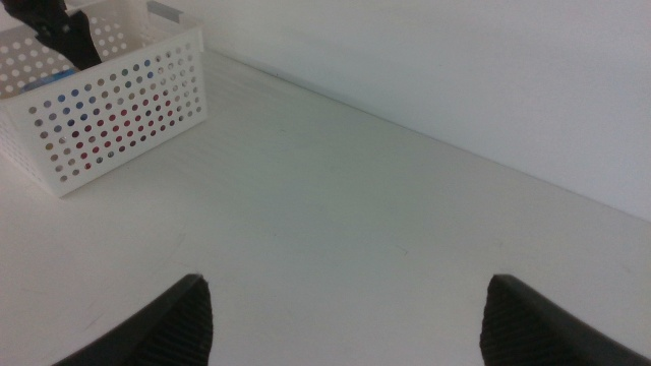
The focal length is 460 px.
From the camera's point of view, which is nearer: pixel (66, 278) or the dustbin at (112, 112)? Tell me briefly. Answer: For pixel (66, 278) versus the dustbin at (112, 112), closer to the camera is pixel (66, 278).
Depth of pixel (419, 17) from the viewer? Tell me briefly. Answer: The range from the camera to pixel (419, 17) is 58.0 cm.
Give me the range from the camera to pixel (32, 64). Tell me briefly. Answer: From the viewpoint of this photo, pixel (32, 64) is 61.9 cm away.
